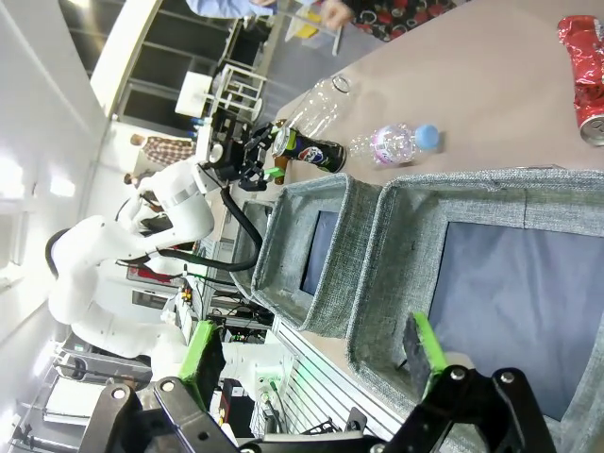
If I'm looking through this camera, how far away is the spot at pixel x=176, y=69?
5.29 metres
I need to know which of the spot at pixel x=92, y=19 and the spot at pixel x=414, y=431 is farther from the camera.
The spot at pixel x=92, y=19
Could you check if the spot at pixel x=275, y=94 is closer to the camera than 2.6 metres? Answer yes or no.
No
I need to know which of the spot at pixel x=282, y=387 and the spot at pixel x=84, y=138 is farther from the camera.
The spot at pixel x=84, y=138
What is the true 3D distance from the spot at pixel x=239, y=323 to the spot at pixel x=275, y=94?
3.16 metres
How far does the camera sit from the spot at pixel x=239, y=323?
2.31 metres
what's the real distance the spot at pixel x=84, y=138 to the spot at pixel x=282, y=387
4.73 metres
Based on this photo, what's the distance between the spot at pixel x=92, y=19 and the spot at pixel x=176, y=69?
1.85 metres
